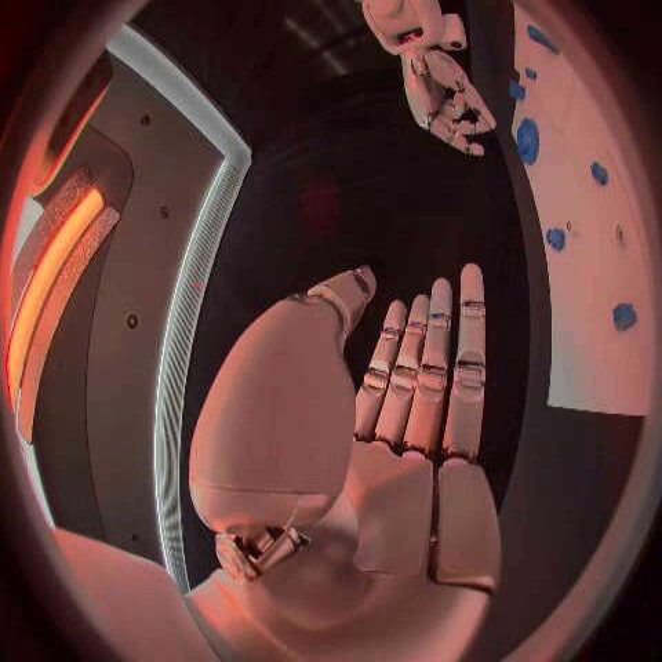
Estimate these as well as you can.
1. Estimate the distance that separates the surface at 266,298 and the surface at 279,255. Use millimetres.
My estimate is 171 mm.
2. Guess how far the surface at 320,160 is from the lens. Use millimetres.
Depth: 861 mm.
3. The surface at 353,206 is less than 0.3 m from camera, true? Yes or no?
No
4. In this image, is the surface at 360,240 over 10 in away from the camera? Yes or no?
Yes
